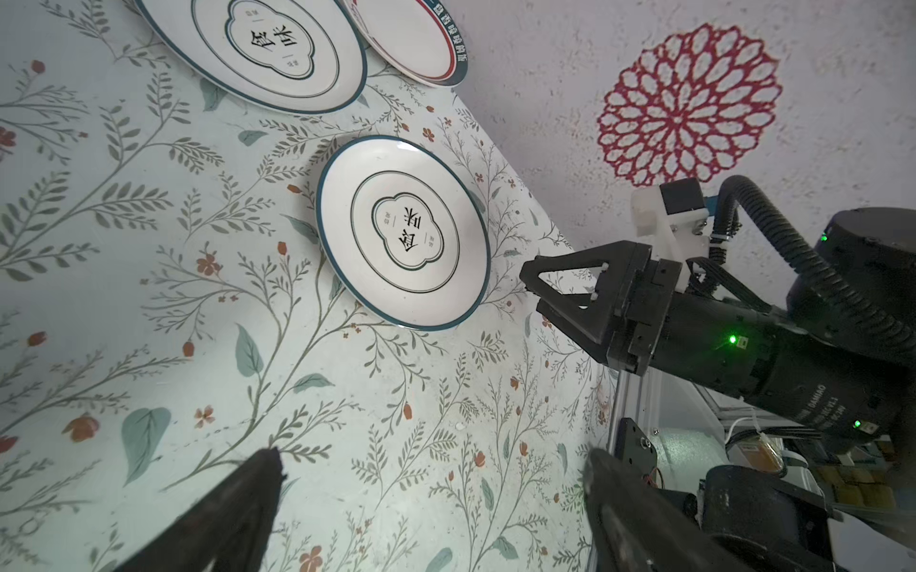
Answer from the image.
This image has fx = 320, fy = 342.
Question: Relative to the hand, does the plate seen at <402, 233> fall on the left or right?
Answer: left

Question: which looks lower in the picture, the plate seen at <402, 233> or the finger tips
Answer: the finger tips

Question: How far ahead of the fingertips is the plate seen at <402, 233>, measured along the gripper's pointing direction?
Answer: 8.9 inches

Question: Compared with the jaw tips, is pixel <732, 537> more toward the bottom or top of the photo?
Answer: bottom

